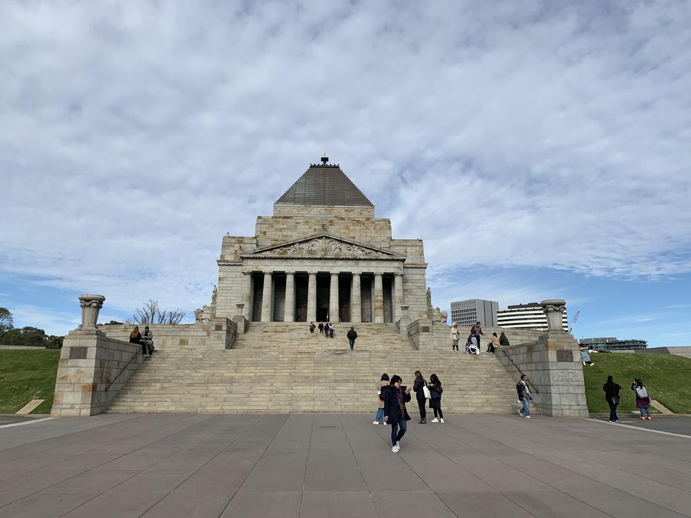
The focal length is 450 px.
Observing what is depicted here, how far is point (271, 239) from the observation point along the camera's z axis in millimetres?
52594

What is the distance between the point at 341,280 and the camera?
51438mm

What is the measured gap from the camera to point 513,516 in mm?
5609

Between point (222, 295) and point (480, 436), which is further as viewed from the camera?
point (222, 295)

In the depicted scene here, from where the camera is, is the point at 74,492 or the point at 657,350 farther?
the point at 657,350

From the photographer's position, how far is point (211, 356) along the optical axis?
24406 mm

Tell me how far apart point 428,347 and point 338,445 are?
2207 cm

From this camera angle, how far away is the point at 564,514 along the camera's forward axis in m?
5.73

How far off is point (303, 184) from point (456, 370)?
1702 inches

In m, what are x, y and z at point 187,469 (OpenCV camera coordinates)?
(-2.82, 3.76, 7.97)

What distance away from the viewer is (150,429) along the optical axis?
512 inches

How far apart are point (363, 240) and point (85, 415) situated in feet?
126

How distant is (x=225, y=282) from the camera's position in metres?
49.1

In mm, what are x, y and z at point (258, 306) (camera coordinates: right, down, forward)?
(-9669, 5236, 49312)

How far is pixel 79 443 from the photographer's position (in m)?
10.8

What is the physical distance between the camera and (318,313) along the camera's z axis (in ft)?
167

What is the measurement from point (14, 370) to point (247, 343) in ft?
46.8

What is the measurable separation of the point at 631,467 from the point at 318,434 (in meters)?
7.23

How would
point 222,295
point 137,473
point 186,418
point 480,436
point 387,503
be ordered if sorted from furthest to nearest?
point 222,295 → point 186,418 → point 480,436 → point 137,473 → point 387,503

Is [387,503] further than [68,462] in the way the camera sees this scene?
No

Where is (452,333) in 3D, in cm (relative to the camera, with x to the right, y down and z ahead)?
(724, 504, 3023)

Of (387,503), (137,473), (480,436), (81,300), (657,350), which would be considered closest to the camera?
(387,503)

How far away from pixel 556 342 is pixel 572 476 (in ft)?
37.7
